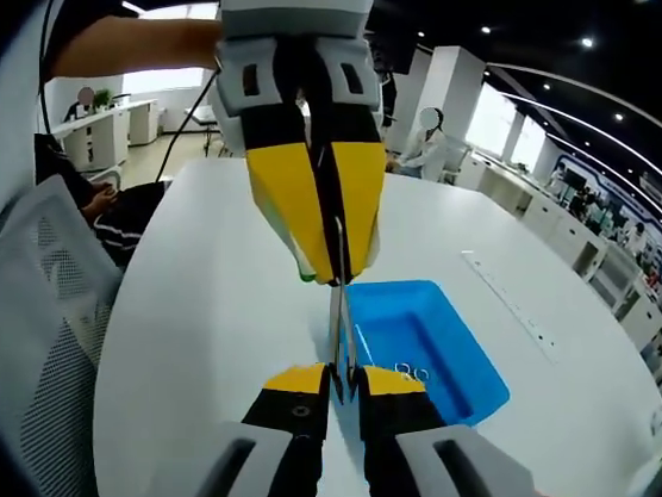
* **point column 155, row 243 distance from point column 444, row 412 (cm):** 42
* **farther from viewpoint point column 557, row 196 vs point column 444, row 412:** point column 557, row 196
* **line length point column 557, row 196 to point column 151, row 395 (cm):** 535
